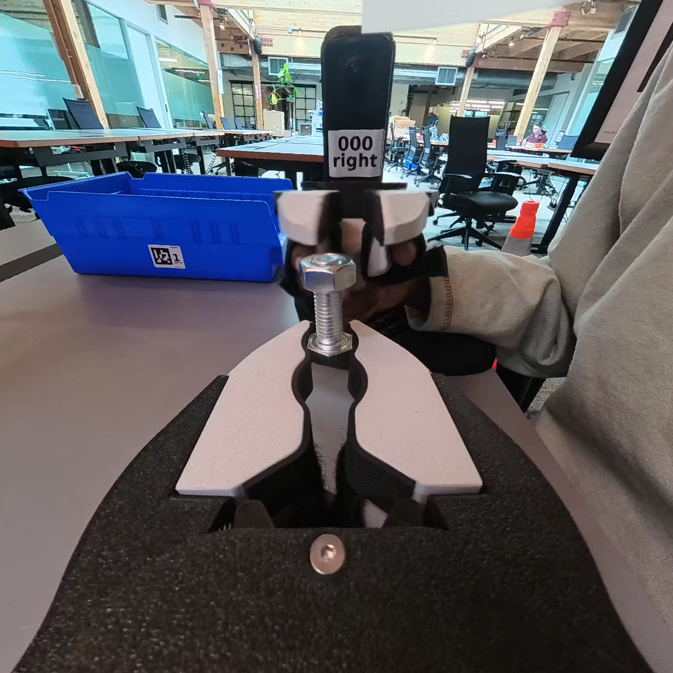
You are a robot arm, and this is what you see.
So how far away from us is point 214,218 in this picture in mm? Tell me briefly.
The camera is 352 millimeters from point 214,218.
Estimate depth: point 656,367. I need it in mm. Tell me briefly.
It's 161 millimeters away.
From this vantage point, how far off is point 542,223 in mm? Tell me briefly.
Looks like 3394 millimeters.
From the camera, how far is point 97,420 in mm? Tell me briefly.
That's 203 millimeters.
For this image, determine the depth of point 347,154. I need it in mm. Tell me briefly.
Approximately 219 millimeters.
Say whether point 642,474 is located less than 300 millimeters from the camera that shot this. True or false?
True
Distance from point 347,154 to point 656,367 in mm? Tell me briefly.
My estimate is 224 millimeters.
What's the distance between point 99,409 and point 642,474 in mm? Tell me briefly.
Somewhere around 339 millimeters.
